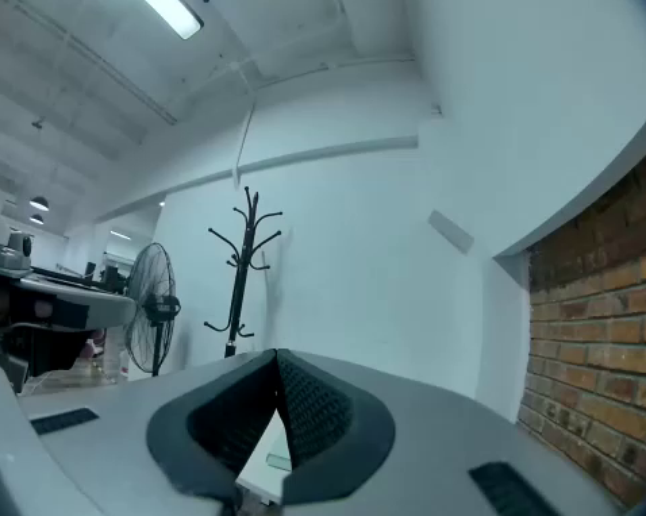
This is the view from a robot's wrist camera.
Does the point at <162, 96> fall at a range of less than 100 cm from the camera?
=> no
please estimate depth for the point at <348, 131>
Use cm.
=> 117.6 cm
Is it the case that the point at <398, 212> is closer to the camera than the point at <116, 106>?
=> yes
What's the camera depth reading for the point at <395, 287>, in cm?
=> 94.3 cm
please estimate depth for the point at <384, 85>
Use cm.
=> 119.6 cm
From the camera, how far is the point at <427, 84>, in cm?
=> 109.8 cm
Any idea how far the point at <398, 212> is from the point at <116, 106>, in cm?
=> 396.0 cm
